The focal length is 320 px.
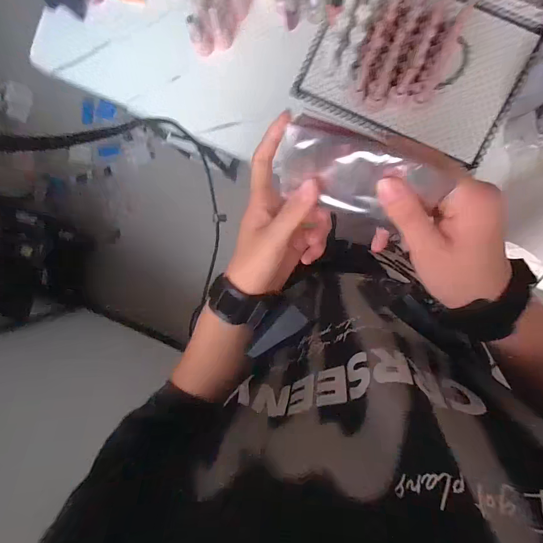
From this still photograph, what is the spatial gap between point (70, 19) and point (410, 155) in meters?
0.770

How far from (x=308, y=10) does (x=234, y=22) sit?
0.465ft

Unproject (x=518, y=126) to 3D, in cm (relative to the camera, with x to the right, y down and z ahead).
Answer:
(44.7, -26.3, 57.9)

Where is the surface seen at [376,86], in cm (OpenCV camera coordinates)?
(18.5, -32.6, 56.4)

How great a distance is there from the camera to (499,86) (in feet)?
1.895

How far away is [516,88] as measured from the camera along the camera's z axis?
0.580m

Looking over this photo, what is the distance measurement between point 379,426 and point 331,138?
0.196 meters

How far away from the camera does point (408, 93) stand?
0.564 m

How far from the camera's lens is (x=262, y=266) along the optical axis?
27.0 cm

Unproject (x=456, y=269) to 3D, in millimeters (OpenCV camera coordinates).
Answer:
(127, -1, 218)

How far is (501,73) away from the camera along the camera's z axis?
0.570m

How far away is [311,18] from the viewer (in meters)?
0.583

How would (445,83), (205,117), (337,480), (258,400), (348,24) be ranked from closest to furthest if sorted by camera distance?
(337,480)
(258,400)
(348,24)
(445,83)
(205,117)

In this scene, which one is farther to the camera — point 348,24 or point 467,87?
point 467,87

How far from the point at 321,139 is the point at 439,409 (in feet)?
0.677

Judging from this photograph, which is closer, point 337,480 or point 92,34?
point 337,480

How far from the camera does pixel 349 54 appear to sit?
540mm

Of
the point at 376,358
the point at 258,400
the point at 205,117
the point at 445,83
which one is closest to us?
the point at 376,358

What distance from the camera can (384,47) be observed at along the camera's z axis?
0.526 m

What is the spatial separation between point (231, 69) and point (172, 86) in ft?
0.423

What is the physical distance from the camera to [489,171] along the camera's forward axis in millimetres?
603

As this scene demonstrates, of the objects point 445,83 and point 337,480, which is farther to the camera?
point 445,83

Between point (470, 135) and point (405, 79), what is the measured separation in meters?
0.169
